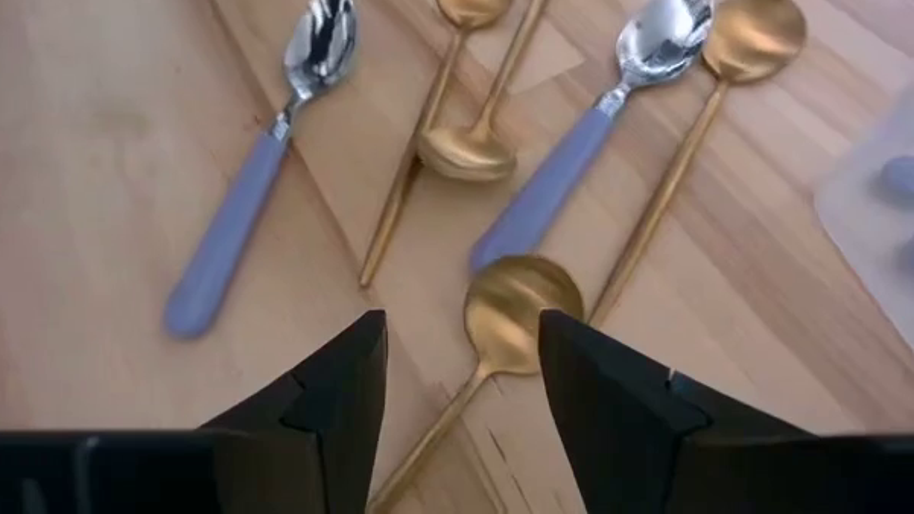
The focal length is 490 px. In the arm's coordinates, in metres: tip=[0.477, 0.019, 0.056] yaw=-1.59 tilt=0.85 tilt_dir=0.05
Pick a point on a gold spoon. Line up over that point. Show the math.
Gold spoon: pixel (519, 309)
Where the gripper would land: (472, 384)
Gap right in the picture: about 0.016 m
Gap up in the picture: about 0.019 m
Picture right, in the arm's axes = (cos(yaw), sin(yaw)) = (cos(-1.59), sin(-1.59)) = (-0.019, -1.000)
Picture up, in the arm's axes = (-sin(yaw), cos(yaw)) = (1.000, -0.019)
Move = gap right * picture right + gap up * picture up = 0.016 * (-0.019, -1.000) + 0.019 * (1.000, -0.019) = (0.019, -0.016) m
New position = tip + move = (0.477, 0.019) + (0.019, -0.016) = (0.496, 0.003) m
Distance to move = sqrt(0.019^2 + (-0.016)^2) = 0.025 m
Already lined up (within 0.02 m)? 0.025 >= 0.02, so no
